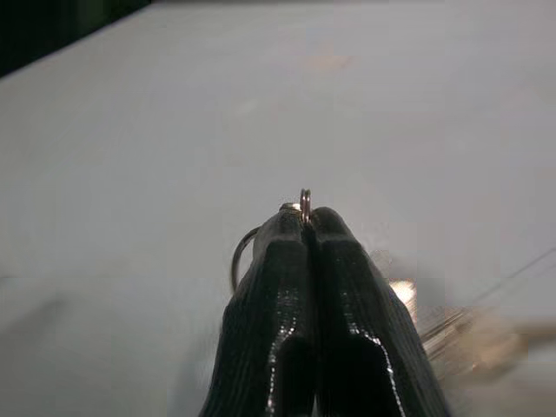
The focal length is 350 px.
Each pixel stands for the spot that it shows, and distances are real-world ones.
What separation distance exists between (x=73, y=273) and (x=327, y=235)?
139 millimetres

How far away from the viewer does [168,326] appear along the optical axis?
0.452 ft

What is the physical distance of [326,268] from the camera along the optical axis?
7.0 cm

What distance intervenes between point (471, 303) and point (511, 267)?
0.029 meters

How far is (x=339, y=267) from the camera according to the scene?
0.068m

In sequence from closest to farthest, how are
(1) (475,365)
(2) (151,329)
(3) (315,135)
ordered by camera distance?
1. (1) (475,365)
2. (2) (151,329)
3. (3) (315,135)

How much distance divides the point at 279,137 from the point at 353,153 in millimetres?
55

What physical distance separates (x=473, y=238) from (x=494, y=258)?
0.013m

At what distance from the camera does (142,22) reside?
0.759 meters

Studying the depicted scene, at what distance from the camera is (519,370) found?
0.352 feet

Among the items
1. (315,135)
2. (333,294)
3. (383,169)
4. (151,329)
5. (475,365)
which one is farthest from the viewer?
(315,135)

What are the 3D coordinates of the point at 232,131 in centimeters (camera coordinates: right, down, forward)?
(-3.4, -5.5, 26.3)

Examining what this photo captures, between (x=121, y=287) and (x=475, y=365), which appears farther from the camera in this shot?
(x=121, y=287)

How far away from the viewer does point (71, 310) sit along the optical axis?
0.490 feet

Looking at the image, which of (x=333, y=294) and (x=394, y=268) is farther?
(x=394, y=268)

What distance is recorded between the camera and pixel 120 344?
5.28 inches

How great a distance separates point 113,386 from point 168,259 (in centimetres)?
5.8

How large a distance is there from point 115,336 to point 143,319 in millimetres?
12

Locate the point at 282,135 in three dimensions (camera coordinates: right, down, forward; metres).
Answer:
(0.004, -0.049, 0.250)

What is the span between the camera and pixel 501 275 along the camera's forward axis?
0.137m

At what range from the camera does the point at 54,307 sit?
15.1cm

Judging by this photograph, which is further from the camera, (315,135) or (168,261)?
(315,135)

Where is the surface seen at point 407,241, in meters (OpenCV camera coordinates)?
(0.058, 0.016, 0.157)
